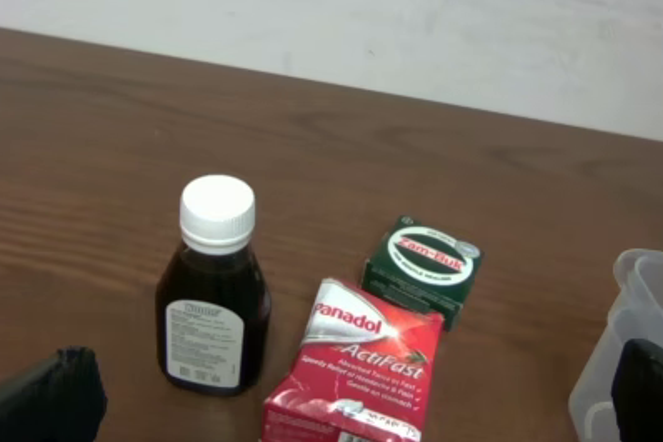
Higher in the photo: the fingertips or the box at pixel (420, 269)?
The box at pixel (420, 269).
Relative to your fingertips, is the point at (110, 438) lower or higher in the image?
Lower.
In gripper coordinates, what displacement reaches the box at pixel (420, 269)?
5 cm right, then 12 cm down, then 20 cm forward.
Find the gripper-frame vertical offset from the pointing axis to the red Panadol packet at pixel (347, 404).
12 cm down.
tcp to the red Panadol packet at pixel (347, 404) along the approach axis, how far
Roughly 10 cm.
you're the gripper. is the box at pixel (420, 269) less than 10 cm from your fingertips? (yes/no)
No.
